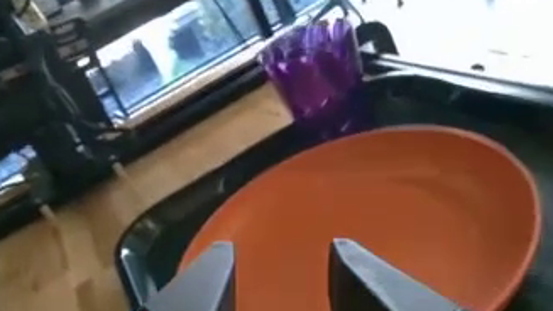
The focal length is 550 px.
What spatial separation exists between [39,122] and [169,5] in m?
0.557

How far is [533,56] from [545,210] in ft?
7.140

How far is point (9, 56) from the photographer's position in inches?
20.77

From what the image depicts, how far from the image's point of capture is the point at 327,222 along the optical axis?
44.1cm

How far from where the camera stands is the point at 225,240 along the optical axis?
1.458ft

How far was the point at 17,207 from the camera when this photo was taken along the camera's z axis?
694mm

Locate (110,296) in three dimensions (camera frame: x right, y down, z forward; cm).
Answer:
(-15.0, 12.7, 48.1)

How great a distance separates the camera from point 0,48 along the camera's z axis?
52.4cm

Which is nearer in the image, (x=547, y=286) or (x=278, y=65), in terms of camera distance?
(x=547, y=286)

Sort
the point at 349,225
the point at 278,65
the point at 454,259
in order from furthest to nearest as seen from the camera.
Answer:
the point at 278,65 > the point at 349,225 > the point at 454,259

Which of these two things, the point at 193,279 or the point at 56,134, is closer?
the point at 193,279

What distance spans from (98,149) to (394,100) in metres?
0.399

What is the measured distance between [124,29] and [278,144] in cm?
65.3

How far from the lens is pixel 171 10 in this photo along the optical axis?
1.154 meters

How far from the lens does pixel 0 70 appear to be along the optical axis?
0.525m

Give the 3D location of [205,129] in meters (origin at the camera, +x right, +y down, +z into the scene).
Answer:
(-0.097, -0.035, 0.737)

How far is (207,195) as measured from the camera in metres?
0.557

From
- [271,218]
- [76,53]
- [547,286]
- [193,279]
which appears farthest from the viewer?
[76,53]

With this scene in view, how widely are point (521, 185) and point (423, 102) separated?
0.219 meters

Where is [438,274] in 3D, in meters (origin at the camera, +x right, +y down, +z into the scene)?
(0.102, 0.076, 0.353)

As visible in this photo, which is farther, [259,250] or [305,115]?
[305,115]

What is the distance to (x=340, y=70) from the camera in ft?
1.653

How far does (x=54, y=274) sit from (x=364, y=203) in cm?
33.2
